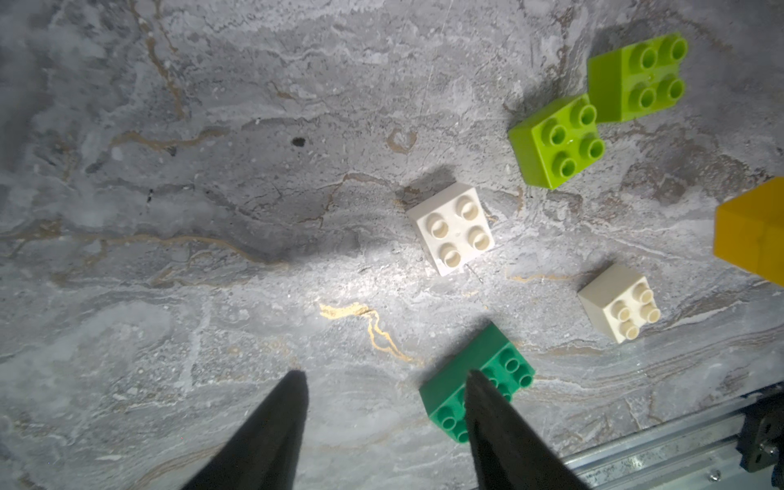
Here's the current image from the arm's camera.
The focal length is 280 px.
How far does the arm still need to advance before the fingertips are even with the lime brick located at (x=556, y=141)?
7.1 centimetres
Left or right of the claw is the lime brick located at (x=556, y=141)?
Right
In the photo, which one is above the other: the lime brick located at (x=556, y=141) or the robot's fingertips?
The lime brick located at (x=556, y=141)
